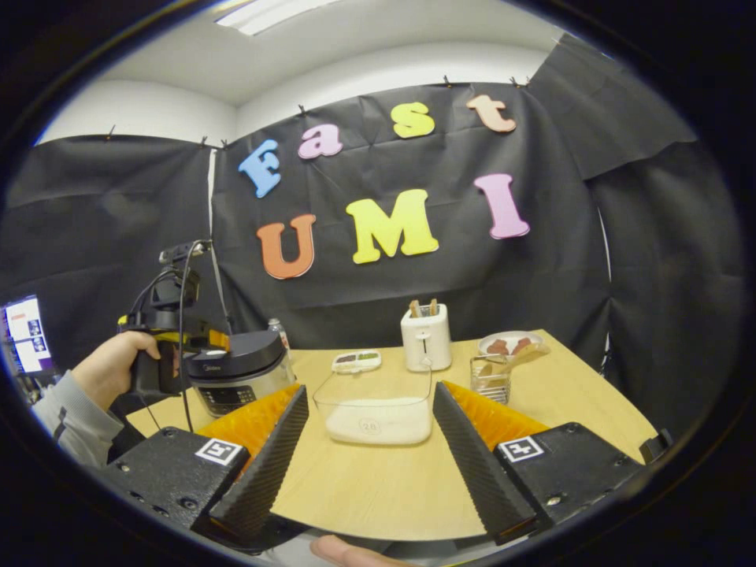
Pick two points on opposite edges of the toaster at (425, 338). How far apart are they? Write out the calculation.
True size ≈ 12.7 cm
Edge pixels: (403, 340), (450, 336)
Size in pixels = sqrt((450 - 403)^2 + (340 - 336)^2) = 47 px
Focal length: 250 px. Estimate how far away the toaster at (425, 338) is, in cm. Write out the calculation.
Depth = focal length * true size / size in pixels = 250 * 12.7 / 47 = 67.6 cm
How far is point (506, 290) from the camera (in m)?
0.88
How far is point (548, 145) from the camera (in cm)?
72.1
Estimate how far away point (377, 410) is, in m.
0.36
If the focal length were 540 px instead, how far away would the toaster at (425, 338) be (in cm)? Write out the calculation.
Depth = focal length * true size / size in pixels = 540 * 12.7 / 47 = 145.9 cm
